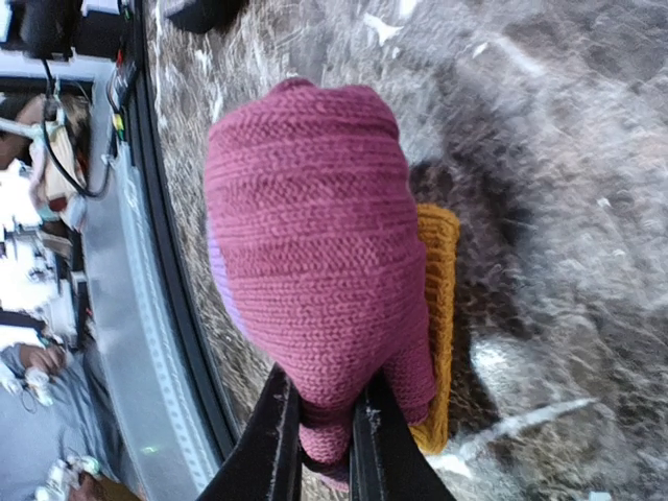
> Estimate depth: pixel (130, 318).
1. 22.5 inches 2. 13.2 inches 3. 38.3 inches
2.
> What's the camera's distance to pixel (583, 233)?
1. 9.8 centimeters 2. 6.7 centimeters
2.
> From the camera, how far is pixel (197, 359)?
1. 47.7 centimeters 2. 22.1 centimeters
2.
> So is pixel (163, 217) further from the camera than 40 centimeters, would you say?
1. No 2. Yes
1.
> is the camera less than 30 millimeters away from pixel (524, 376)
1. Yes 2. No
2.
